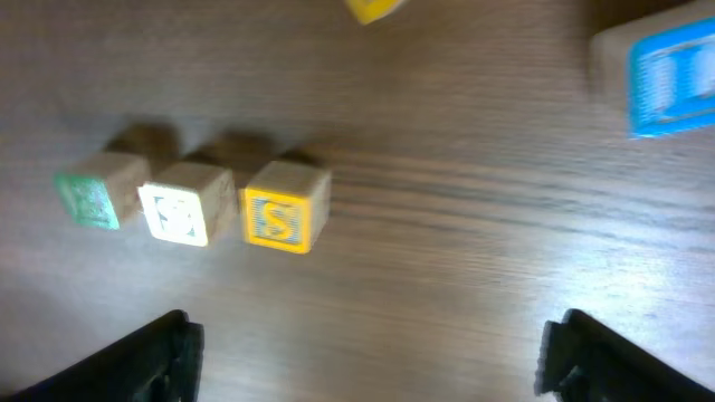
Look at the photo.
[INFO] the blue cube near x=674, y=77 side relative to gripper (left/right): Right.
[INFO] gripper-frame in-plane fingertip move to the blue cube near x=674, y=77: 3.6 in to the right, 2.4 in up.
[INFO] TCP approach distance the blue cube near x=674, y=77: 1.5 in.
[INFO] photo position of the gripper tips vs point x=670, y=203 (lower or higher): Lower.
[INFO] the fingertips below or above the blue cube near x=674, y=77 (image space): Below.
